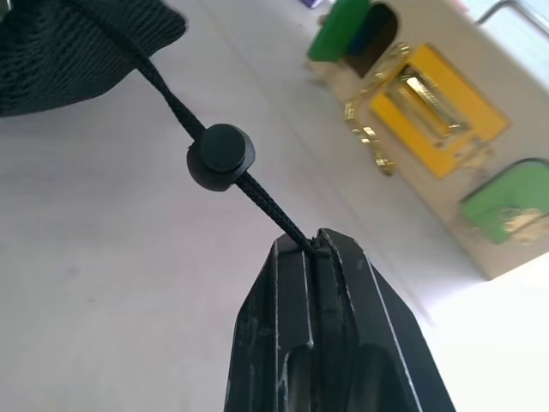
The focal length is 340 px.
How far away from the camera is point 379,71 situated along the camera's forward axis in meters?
0.306

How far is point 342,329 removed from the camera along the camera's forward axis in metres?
0.062

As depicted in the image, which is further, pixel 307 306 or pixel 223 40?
pixel 223 40

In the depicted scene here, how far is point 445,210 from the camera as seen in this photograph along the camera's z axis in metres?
0.303

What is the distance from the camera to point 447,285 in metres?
0.262

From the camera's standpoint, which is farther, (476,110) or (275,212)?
(476,110)

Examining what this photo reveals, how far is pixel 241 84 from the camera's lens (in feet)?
0.903

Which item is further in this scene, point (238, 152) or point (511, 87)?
point (511, 87)

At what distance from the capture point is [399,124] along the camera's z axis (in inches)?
12.02

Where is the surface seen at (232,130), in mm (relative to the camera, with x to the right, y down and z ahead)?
(-8, -17, 75)

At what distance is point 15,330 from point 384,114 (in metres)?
0.305

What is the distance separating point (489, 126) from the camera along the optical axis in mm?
261

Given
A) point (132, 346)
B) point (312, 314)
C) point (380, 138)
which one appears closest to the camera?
point (312, 314)

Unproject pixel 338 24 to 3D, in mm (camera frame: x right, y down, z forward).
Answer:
(61, -161, 296)

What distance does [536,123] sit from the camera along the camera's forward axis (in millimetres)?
243

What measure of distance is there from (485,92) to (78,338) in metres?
0.306

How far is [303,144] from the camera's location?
274 mm

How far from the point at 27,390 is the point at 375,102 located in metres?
0.314

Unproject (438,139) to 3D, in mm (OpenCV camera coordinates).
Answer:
(145, -57, 287)

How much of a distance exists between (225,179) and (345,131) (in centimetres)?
27.5

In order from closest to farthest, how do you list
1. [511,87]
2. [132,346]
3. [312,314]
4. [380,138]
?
[312,314], [132,346], [511,87], [380,138]

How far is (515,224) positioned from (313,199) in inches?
6.60

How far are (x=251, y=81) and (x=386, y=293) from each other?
0.832ft
